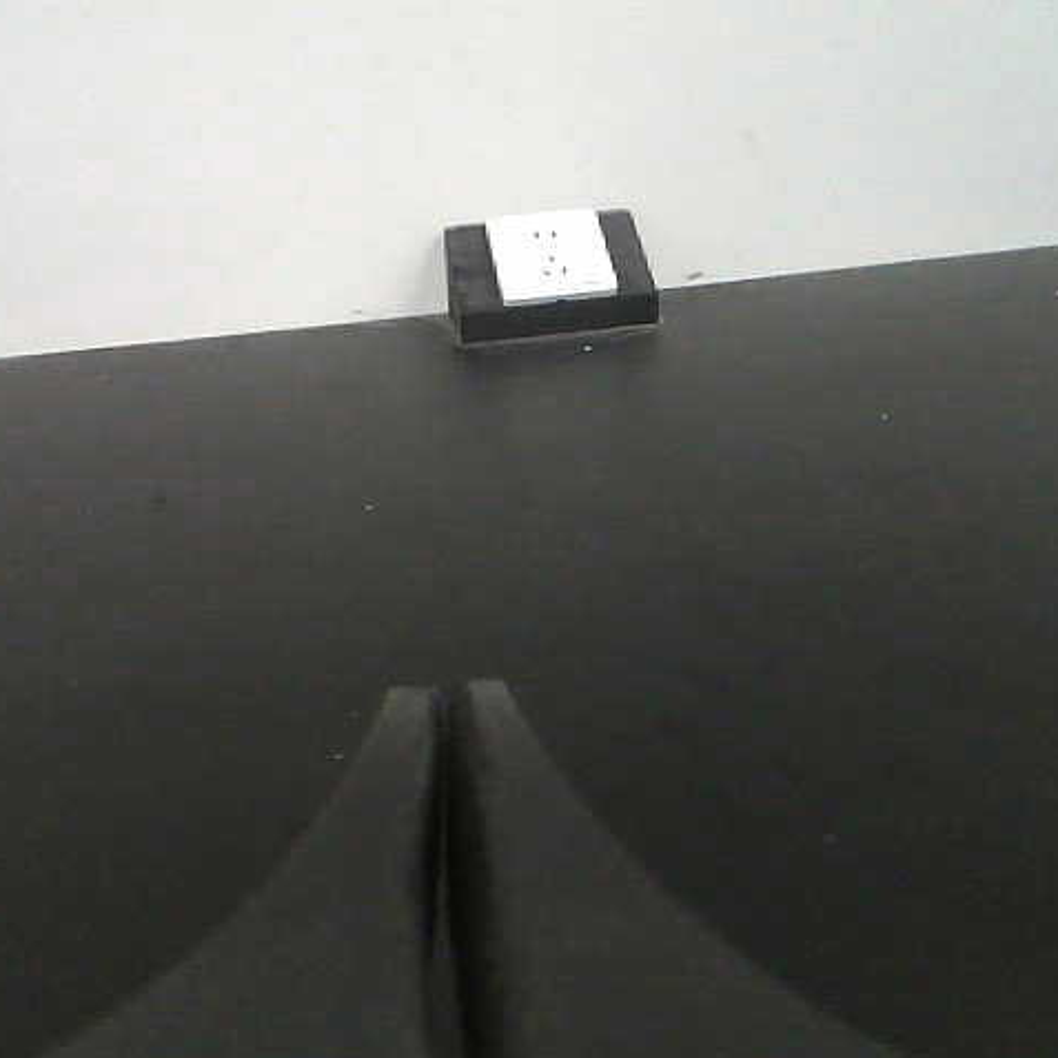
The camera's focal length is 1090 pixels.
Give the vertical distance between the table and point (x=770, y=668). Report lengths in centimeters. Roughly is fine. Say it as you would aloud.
zero centimetres
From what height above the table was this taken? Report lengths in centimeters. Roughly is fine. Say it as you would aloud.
twenty-four centimetres
